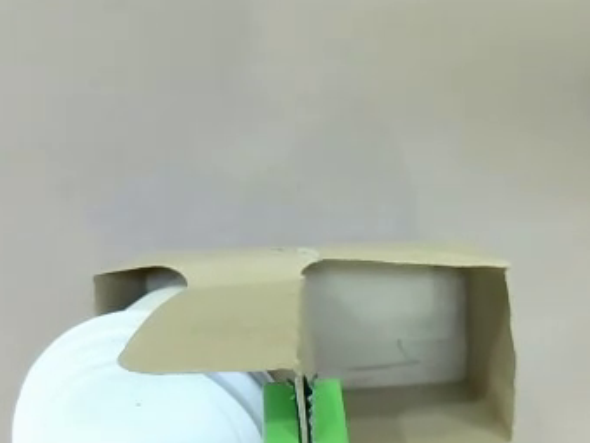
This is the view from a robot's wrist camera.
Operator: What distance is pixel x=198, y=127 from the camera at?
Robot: approximately 411 millimetres
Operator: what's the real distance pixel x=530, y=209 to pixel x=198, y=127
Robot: approximately 230 millimetres
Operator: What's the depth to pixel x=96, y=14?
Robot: approximately 419 millimetres
